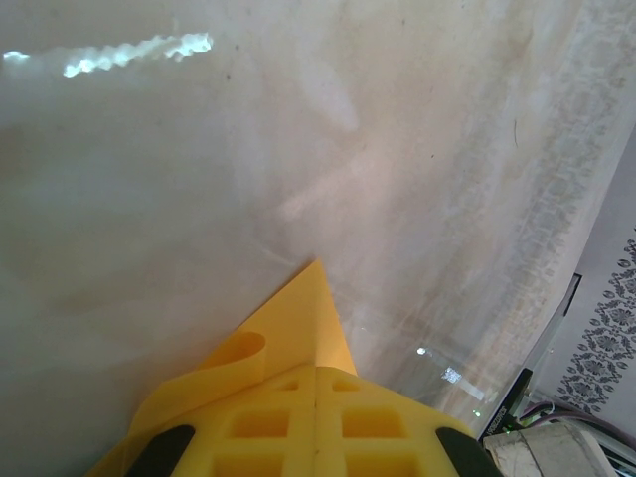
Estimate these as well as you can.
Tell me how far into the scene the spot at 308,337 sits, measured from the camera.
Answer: about 8.4 cm
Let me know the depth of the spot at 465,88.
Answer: about 10.1 cm
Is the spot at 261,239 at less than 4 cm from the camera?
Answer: no
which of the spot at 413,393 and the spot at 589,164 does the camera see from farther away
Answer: the spot at 589,164
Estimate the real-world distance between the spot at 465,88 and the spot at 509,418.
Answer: about 42.7 cm
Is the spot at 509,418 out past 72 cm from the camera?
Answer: no
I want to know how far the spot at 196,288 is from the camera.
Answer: about 6.0 cm
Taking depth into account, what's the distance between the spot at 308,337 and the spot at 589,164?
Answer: about 30.7 cm
